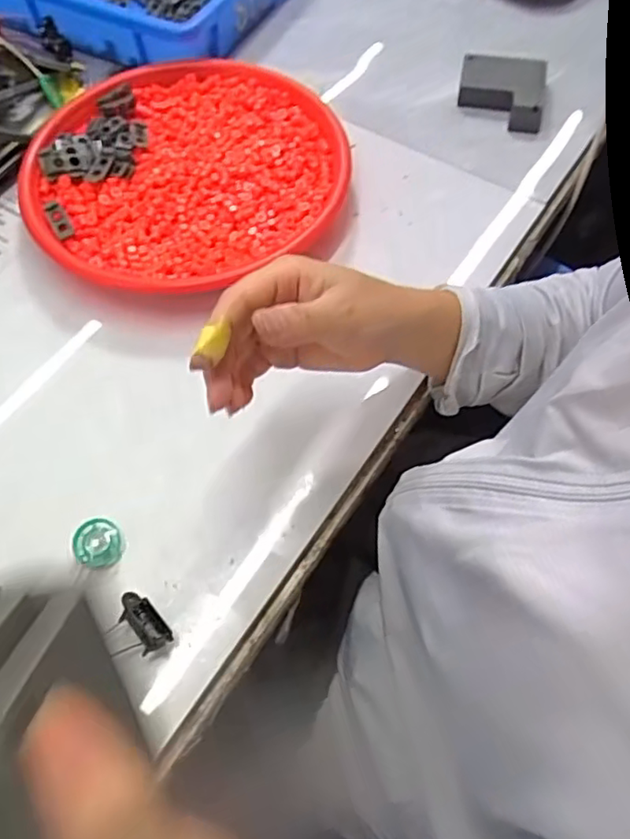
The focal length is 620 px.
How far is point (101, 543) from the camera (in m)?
0.373
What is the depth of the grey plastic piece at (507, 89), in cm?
56.5
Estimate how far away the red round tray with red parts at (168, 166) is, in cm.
51.3
